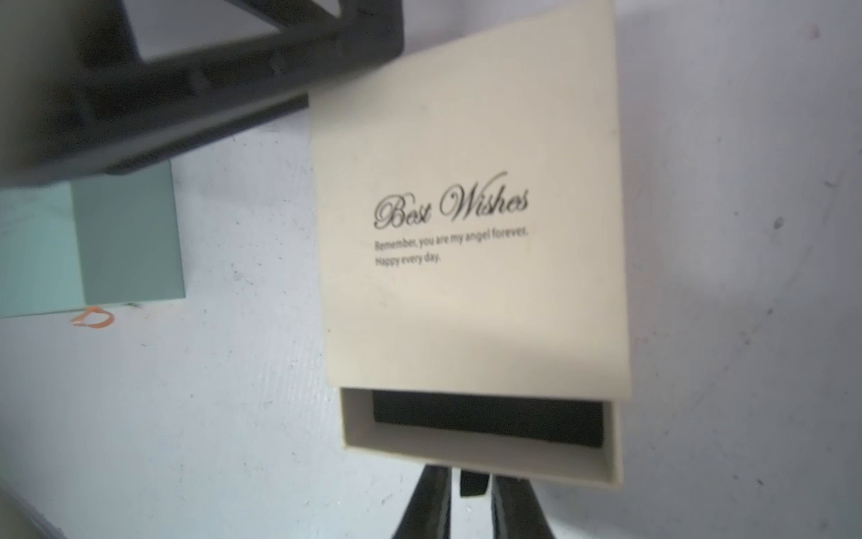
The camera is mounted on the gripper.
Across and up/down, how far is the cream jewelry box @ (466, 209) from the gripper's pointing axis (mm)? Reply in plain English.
Aligning the claw with the cream jewelry box @ (466, 209) in the gripper's frame takes 2 millimeters right and 68 millimeters up.

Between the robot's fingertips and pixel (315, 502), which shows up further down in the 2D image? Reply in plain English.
Pixel (315, 502) is further down in the 2D image.

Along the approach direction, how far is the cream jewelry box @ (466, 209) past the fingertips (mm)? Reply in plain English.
Projected onto the approach axis, the distance from the fingertips to the cream jewelry box @ (466, 209) comes to 11 millimeters.

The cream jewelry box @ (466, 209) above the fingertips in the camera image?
Yes.

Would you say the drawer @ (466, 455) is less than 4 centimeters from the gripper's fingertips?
Yes.

